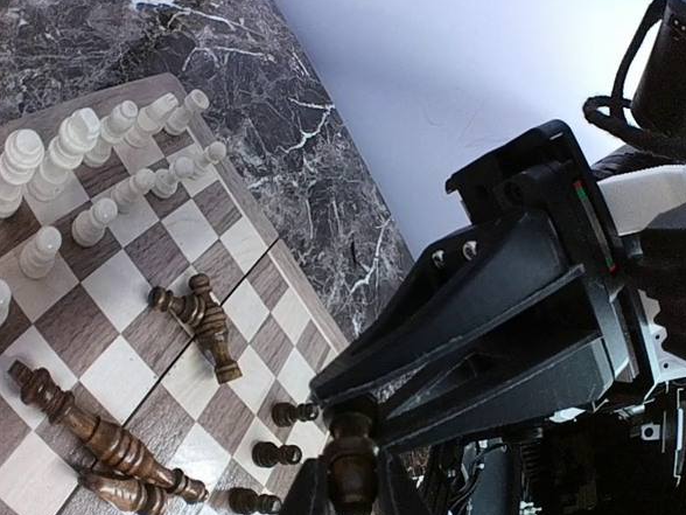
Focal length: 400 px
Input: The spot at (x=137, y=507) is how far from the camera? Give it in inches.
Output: ~4.9 in
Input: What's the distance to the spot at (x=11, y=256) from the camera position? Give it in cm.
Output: ~12.6 cm
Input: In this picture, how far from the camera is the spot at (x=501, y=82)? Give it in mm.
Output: ~505 mm
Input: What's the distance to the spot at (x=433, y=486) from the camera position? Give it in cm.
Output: ~41.8 cm
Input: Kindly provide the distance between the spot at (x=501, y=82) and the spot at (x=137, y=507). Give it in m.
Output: ~0.602 m
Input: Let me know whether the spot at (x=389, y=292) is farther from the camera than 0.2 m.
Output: yes
